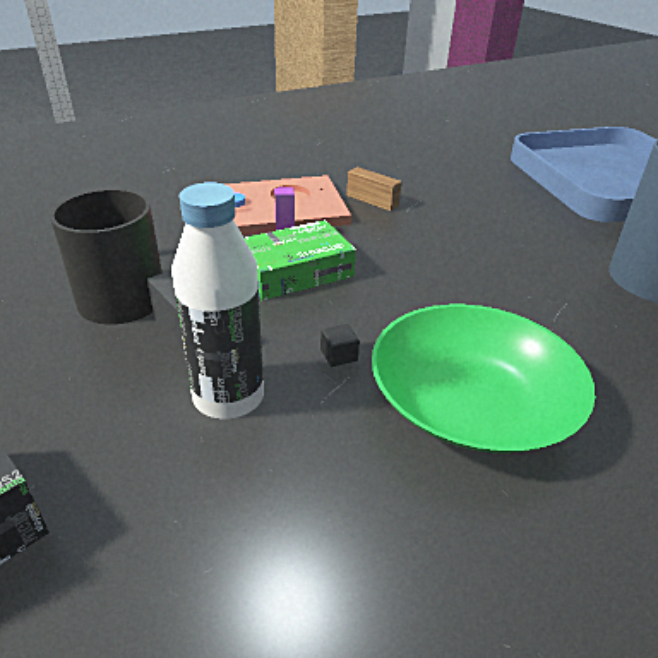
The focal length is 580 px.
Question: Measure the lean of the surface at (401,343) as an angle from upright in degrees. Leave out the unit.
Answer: 42

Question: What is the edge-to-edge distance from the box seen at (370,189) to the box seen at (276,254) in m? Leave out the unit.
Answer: 0.11

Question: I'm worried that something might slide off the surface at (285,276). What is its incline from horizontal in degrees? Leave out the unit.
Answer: 89

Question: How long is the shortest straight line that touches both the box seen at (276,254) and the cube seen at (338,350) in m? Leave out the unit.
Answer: 0.08

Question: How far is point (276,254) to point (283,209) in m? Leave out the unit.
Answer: 0.08

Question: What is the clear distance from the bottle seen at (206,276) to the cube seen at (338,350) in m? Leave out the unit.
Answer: 0.05

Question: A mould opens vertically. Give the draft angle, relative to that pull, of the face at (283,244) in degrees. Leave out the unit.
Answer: 90

